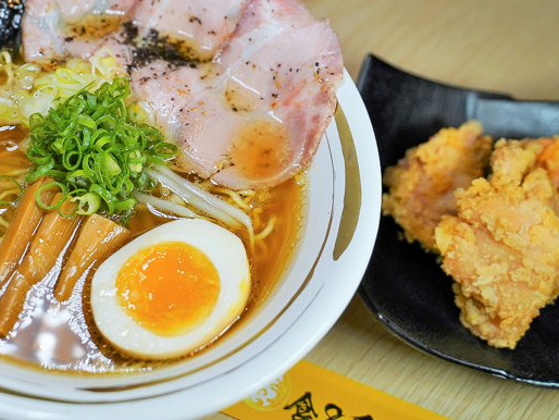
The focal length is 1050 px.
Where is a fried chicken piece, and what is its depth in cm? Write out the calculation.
Location: (507, 248)
Edges: (498, 346), (516, 141)
Size in the image = √((516 - 498)² + (346 - 141)²) = 206 px
Real size ≈ 7.0 cm
Distance from the camera = focal length · real size / size in the image = 1050 · 7.0 / 206 = 35.7 cm
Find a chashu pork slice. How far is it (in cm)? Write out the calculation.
Location: (263, 96)
Edges: (215, 181), (309, 11)
Size in the image = √((309 - 215)² + (181 - 11)²) = 194 px
Real size ≈ 6.9 cm
Distance from the camera = focal length · real size / size in the image = 1050 · 6.9 / 194 = 37.3 cm
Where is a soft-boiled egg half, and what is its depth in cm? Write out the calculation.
Location: (171, 289)
Edges: (96, 326), (244, 251)
Size in the image = √((244 - 96)² + (326 - 251)²) = 166 px
Real size ≈ 5.2 cm
Distance from the camera = focal length · real size / size in the image = 1050 · 5.2 / 166 = 32.9 cm
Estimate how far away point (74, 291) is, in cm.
33.6
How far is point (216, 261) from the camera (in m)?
0.336
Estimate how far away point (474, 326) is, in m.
0.355
